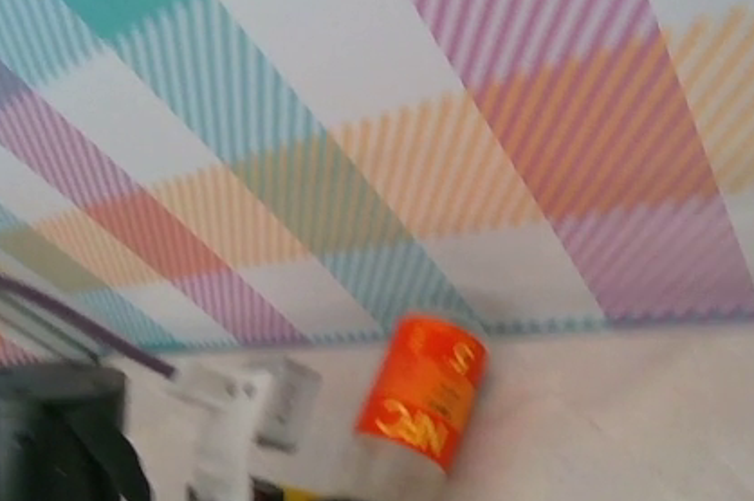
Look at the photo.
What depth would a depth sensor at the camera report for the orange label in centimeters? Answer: 38.8 centimetres
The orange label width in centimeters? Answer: 5.5 centimetres
